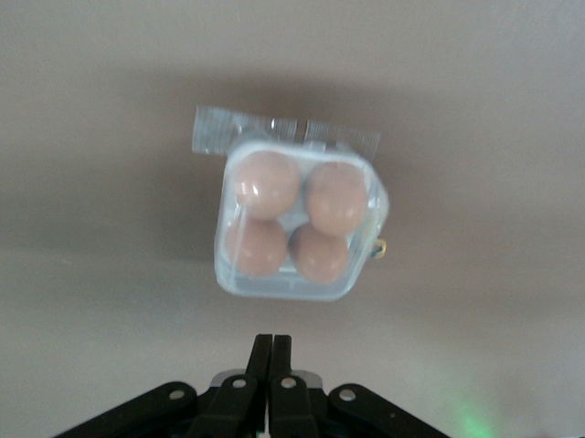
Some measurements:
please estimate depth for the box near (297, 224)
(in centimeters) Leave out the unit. 25.0
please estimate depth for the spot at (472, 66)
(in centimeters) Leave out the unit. 24.8
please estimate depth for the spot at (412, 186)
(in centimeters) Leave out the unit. 29.2
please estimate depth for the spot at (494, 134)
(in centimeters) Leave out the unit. 28.0
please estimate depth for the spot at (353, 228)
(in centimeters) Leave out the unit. 23.5
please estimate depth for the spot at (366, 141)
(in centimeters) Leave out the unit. 26.4
